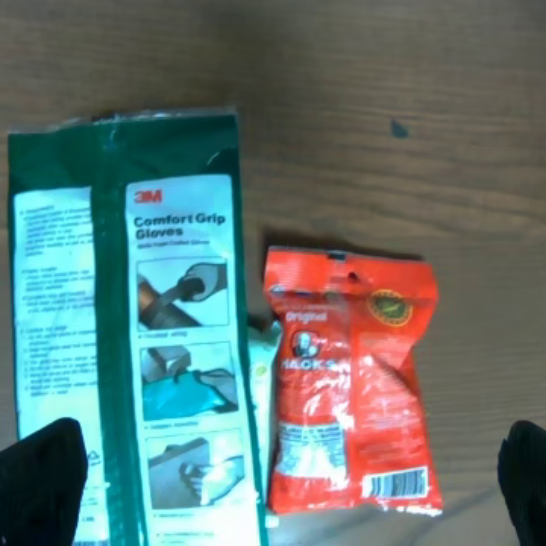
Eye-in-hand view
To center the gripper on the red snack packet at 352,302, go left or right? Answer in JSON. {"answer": "right"}
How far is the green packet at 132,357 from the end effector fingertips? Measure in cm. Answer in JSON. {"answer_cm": 19.1}
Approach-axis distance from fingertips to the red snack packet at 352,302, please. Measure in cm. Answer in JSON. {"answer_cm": 19.2}
